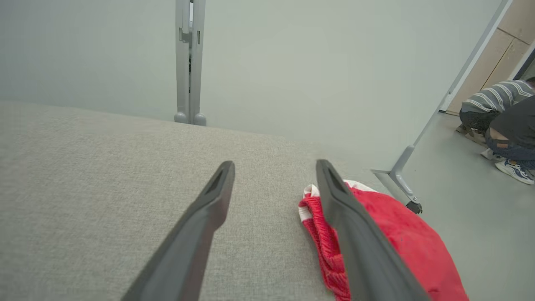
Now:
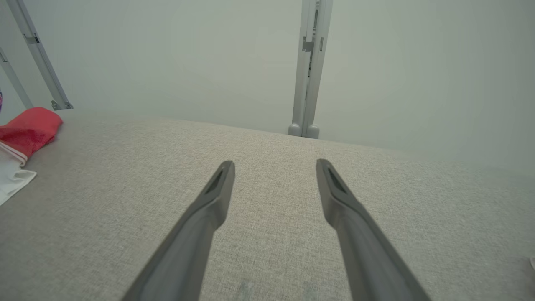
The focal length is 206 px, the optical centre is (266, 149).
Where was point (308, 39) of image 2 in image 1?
[184, 30]
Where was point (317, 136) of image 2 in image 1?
[205, 124]
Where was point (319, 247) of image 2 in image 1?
[138, 201]
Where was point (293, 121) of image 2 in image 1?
[179, 110]
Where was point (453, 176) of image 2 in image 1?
[278, 148]
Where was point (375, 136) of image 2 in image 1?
[254, 125]
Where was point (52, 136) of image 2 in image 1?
out of view
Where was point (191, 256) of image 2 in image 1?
on the gripper
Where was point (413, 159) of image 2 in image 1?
[256, 137]
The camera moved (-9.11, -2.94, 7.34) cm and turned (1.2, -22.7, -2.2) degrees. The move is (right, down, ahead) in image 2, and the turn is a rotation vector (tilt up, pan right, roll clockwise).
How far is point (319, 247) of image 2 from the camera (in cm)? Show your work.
Match in image 1: (138, 201)
Lens distortion: small
Without the rotation = (138, 201) rotated by (-1.2, 22.7, 2.2) degrees = (231, 195)
Disparity in x = 231 - 319 = -88 px
Pixels from centre = 231 - 266 = -35 px
Depth = (focal length × move right - pixels from centre × move ahead) / disparity = (206 × (-9.11) - (-35) × 7.34) / (-88) = (-1876.66 - (-256.9)) / (-88) = -1619.76 / (-88) = 18.4 cm
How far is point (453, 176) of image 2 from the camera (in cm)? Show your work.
Match in image 1: (278, 148)
Lens distortion: too large to triangulate
Estimated depth ≈ 28.3 cm
